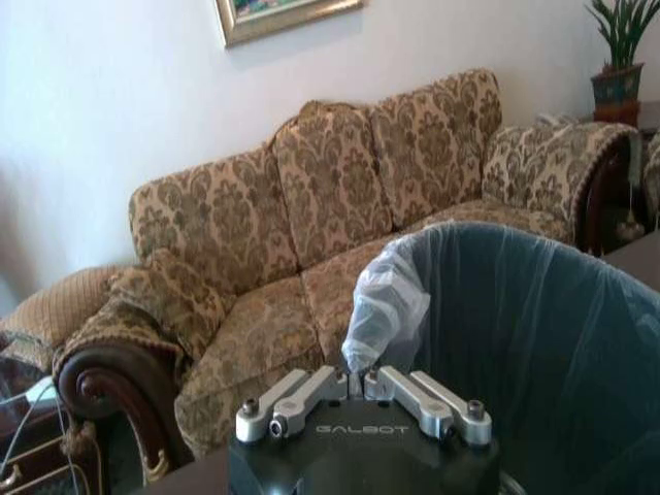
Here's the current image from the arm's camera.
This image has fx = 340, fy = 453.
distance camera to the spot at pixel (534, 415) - 289 millimetres.
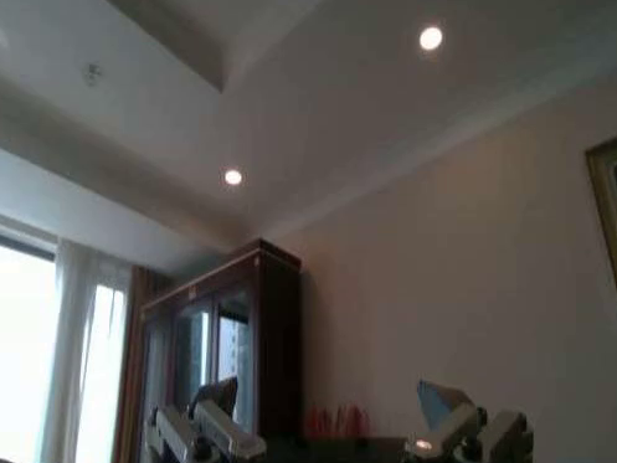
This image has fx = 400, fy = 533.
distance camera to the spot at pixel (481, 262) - 2167 millimetres.
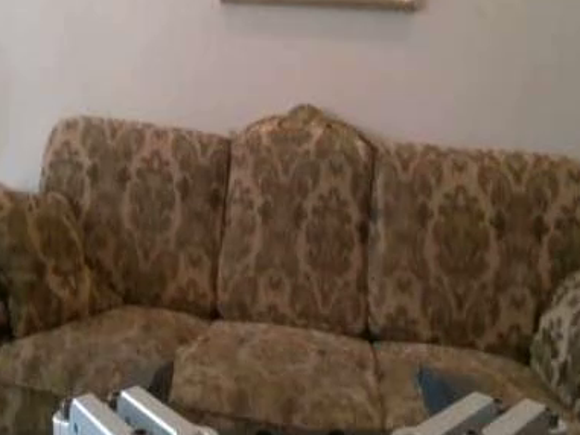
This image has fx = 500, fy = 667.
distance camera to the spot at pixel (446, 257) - 1685 millimetres.
